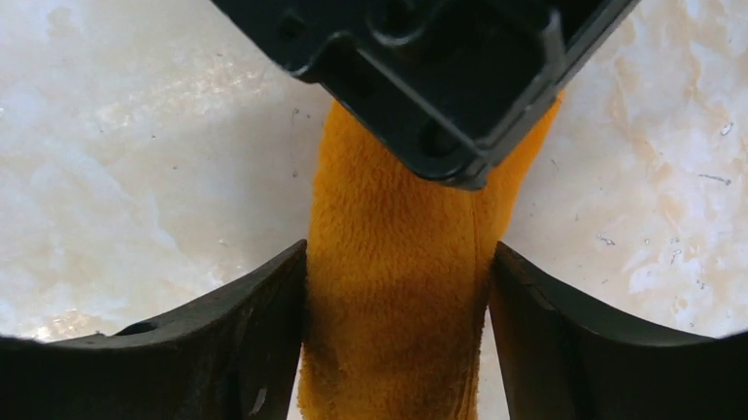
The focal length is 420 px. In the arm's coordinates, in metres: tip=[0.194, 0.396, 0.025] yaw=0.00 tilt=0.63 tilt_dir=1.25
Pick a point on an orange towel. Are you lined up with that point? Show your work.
Orange towel: pixel (404, 233)
Going straight down, the gripper lands at: (401, 247)
Offset right in the picture ~ -0.007 m
Offset up in the picture ~ 0.021 m
Picture right, in the arm's axes = (cos(yaw), sin(yaw)) = (cos(0.00), sin(0.00)) = (1.000, 0.000)
Picture up, in the arm's axes = (-sin(yaw), cos(yaw)) = (0.000, 1.000)
Move = offset right * picture right + offset up * picture up = -0.007 * (1.000, 0.000) + 0.021 * (0.000, 1.000) = (-0.007, 0.021) m
Goal = tip + move = (0.194, 0.396) + (-0.007, 0.021) = (0.187, 0.417) m
Distance to move = sqrt((-0.007)**2 + 0.021**2) = 0.022 m
Lined up (within 0.02 m)? 0.022 >= 0.02, so no
